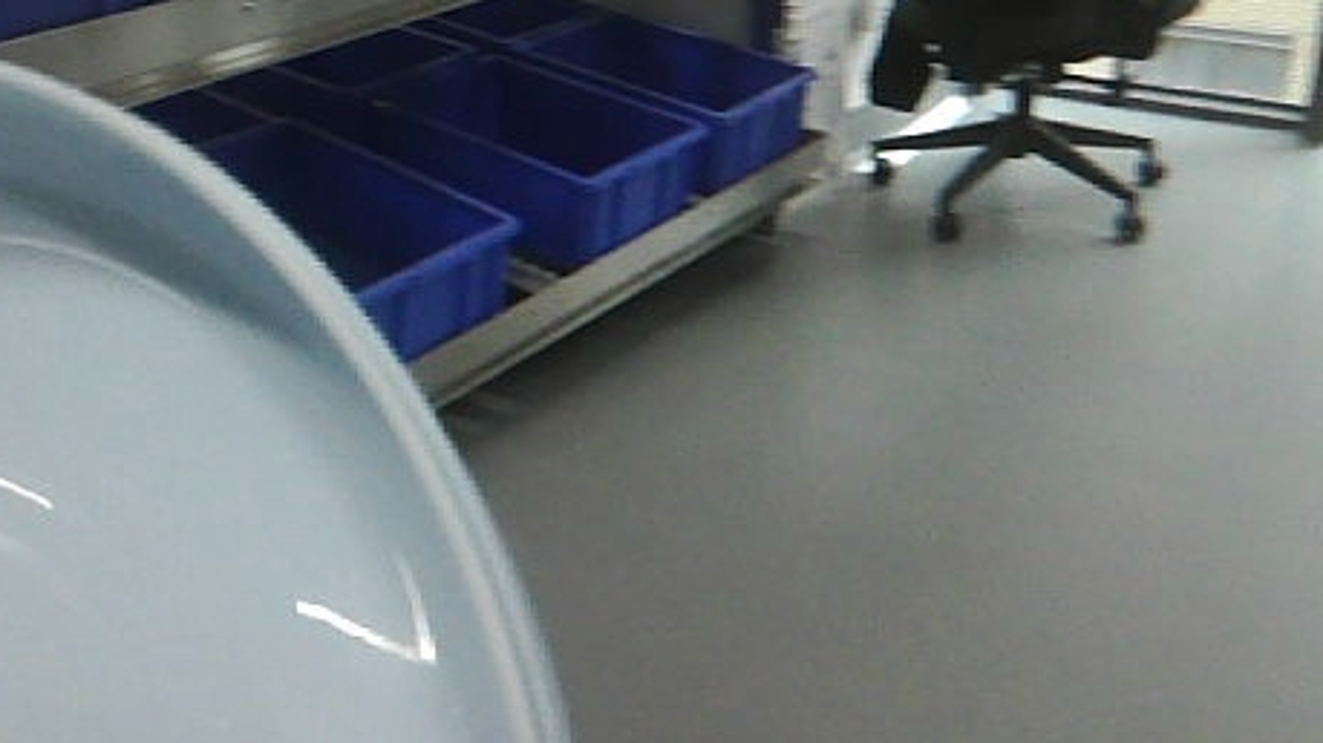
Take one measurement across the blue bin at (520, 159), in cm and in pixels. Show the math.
Physical size ≈ 58.8 cm
Opposite edges: (381, 113), (676, 211)
Apparent size = √((676 - 381)² + (211 - 113)²) = 311 px
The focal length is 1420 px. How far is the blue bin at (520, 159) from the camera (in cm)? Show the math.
Depth = focal length · physical size / apparent size = 1420 · 58.8 / 311 = 268.5 cm
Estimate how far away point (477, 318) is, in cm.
232.1
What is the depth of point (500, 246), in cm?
226.2
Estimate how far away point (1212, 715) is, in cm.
163.2
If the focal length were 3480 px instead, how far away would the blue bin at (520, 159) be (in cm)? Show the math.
Depth = focal length · physical size / apparent size = 3480 · 58.8 / 311 = 658.0 cm
